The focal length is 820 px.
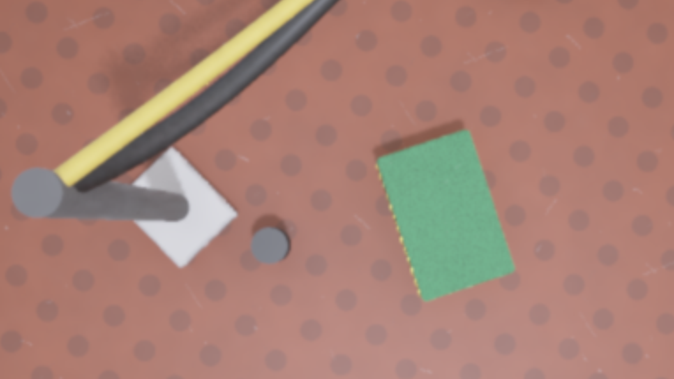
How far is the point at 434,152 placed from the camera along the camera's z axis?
56.6 centimetres

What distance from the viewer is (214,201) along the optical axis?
58.7cm

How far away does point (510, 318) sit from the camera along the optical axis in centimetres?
59.0

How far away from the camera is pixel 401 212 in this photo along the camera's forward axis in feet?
1.855

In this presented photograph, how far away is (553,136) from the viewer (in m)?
0.595

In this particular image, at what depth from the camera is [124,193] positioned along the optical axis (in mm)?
436

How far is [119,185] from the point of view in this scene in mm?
434

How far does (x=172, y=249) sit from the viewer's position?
23.10 inches
